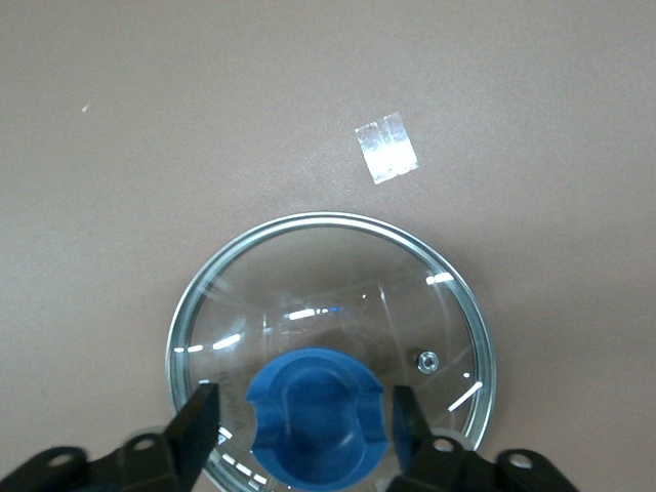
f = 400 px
### What's the horizontal offset of the lid at x=344, y=282 from the tool tip in this view? No need to be exact.
17 mm right.

### For the lid at x=344, y=282, give the up-or-down offset from the gripper's boresight in the wrist image. No need to be exact.
41 mm up.

### remaining TCP advance to the lid at x=344, y=282? No need to be exact.
49 mm.

